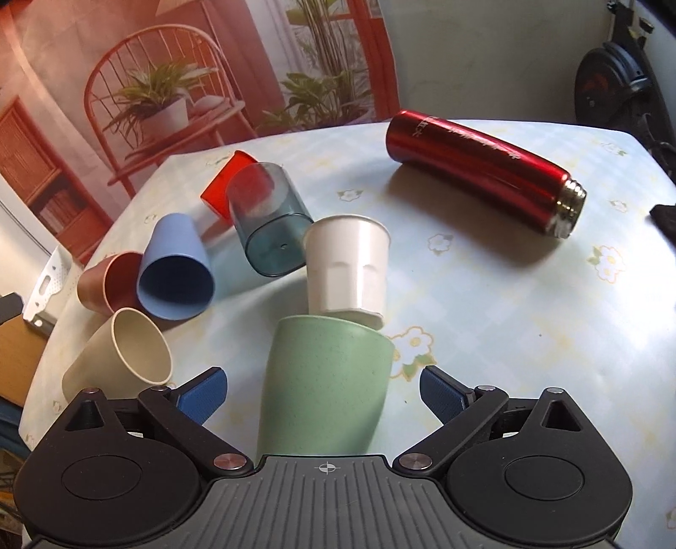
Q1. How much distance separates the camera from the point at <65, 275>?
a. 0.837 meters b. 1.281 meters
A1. a

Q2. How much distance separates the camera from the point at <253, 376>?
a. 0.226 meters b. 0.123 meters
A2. a

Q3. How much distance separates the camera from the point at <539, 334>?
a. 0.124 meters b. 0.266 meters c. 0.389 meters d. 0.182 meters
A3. d

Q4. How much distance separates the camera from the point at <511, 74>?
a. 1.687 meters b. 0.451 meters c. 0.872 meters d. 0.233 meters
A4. c

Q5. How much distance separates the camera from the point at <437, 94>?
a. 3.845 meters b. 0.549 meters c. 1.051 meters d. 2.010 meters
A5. c

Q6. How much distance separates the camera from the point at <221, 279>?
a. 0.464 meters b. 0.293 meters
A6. b

